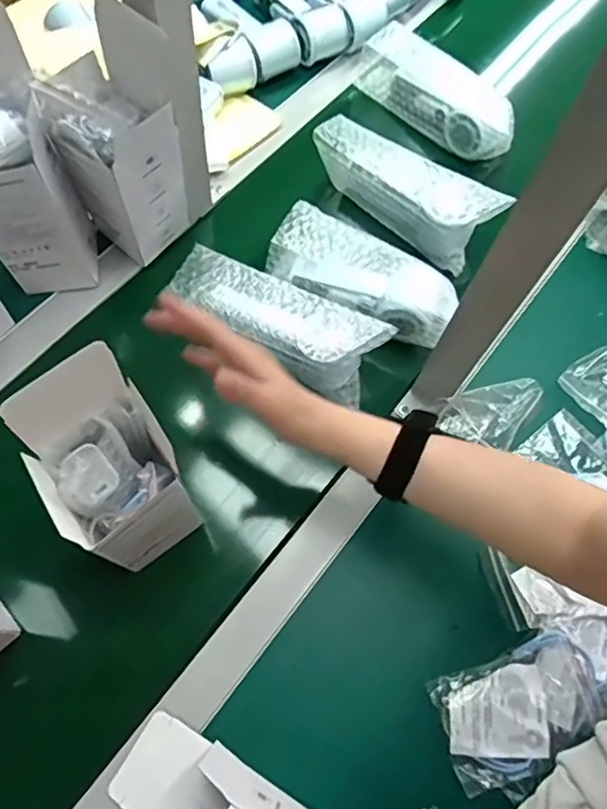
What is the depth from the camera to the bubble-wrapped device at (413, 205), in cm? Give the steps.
Edges: (313, 130), (491, 219)
Physical span across the view: about 22.2 cm
Span in the image = sqrt((491 - 313)^2 + (219 - 130)^2) = 199 px
Focal length: about 600 px
Distance from the camera = focal length * physical span / span in the image = 600 * 22.2 / 199 = 66.9 cm
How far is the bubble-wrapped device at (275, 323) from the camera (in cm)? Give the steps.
Edges: (177, 270), (361, 362)
Physical span across the view: about 20.3 cm
Span in the image = sqrt((361 - 177)^2 + (362 - 270)^2) = 206 px
Distance from the camera = focal length * physical span / span in the image = 600 * 20.3 / 206 = 59.1 cm
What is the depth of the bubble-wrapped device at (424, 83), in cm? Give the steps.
Edges: (364, 46), (511, 145)
Physical span across the view: about 21.9 cm
Span in the image = sqrt((511 - 364)^2 + (145 - 46)^2) = 177 px
Distance from the camera = focal length * physical span / span in the image = 600 * 21.9 / 177 = 74.2 cm
